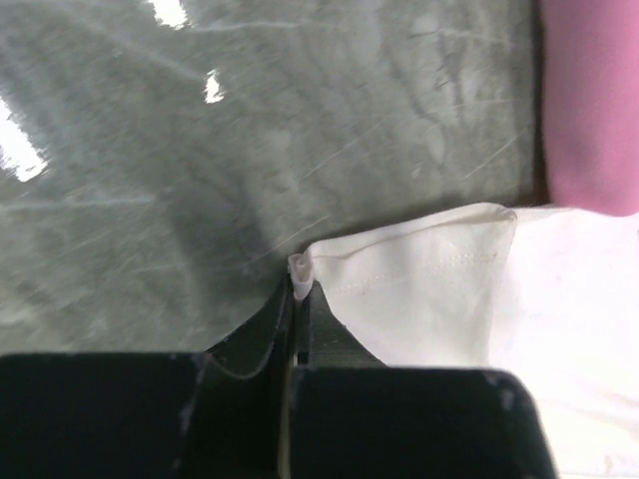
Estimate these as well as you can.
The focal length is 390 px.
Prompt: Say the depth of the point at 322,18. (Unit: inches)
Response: That's 4.8 inches.

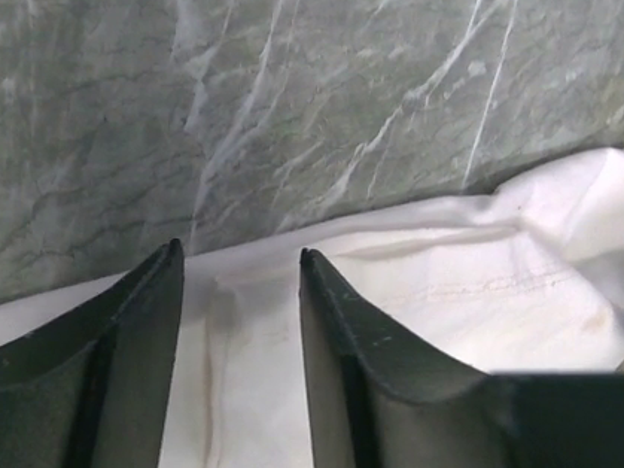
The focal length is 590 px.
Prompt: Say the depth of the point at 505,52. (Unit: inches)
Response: That's 8.3 inches.

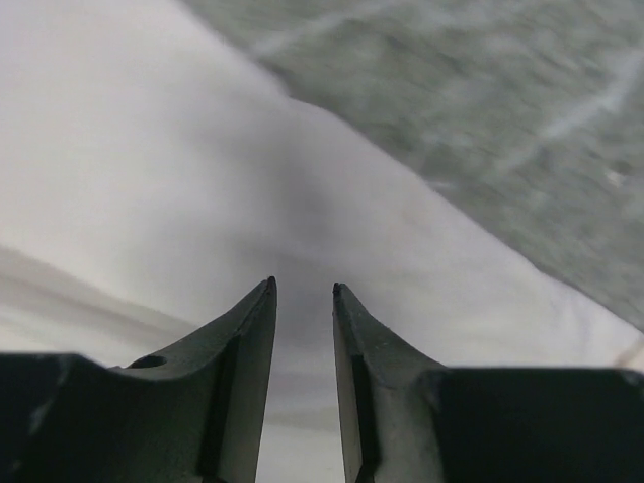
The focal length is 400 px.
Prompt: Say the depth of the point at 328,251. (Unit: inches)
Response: That's 6.9 inches.

